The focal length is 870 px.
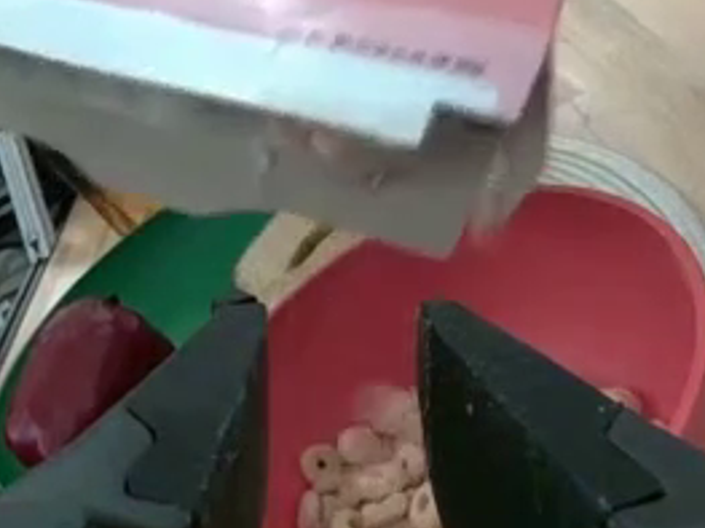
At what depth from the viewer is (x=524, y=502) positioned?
7.5 cm

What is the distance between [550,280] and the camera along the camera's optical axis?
285 millimetres

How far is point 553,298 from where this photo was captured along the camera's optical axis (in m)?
0.287

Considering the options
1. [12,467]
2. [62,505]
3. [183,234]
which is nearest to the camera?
[62,505]

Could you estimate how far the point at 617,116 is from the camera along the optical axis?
1.421 ft

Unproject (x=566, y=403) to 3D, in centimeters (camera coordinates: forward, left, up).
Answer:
(8.0, -1.8, -1.2)

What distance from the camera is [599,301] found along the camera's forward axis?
275 mm

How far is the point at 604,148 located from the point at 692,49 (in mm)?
87

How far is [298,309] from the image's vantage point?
0.959 feet

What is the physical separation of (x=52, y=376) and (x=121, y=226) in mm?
230

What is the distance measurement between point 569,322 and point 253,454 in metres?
0.213

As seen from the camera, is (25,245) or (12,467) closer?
(12,467)

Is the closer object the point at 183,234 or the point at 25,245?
the point at 183,234

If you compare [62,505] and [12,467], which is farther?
[12,467]

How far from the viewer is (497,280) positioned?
11.62 inches

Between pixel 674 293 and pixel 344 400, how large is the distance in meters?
0.115

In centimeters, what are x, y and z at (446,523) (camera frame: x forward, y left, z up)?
(9.6, -0.9, -2.7)

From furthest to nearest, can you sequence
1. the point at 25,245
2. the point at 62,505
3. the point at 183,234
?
1. the point at 25,245
2. the point at 183,234
3. the point at 62,505

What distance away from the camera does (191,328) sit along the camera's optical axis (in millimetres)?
466

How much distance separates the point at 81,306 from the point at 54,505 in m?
0.337

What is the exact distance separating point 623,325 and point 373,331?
0.263 feet

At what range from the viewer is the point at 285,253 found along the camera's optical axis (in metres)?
0.416

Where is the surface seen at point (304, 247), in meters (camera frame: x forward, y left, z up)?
(0.411, 0.024, 0.008)
